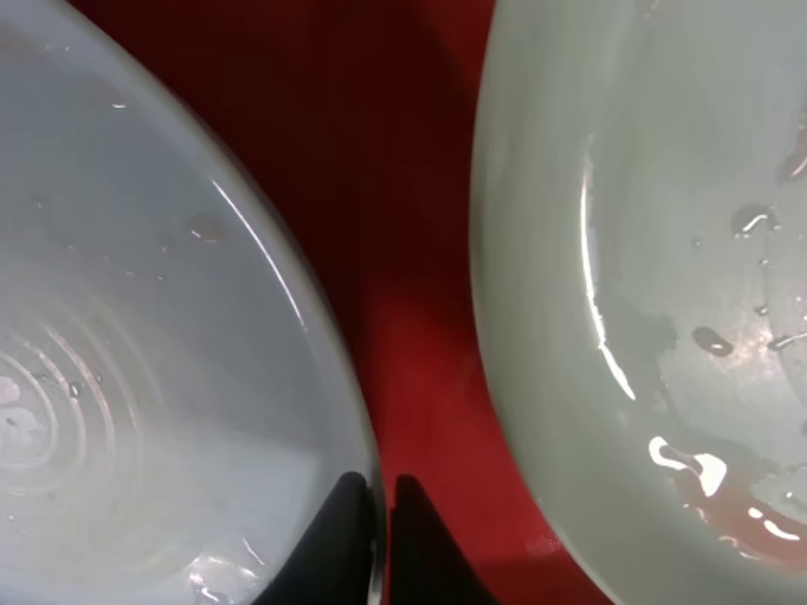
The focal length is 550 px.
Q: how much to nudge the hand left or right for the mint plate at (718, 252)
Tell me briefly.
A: Approximately 49 millimeters right.
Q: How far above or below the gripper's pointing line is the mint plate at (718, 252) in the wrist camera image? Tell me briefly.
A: 45 millimeters up.
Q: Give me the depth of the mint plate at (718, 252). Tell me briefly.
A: The mint plate at (718, 252) sits about 77 millimeters away.
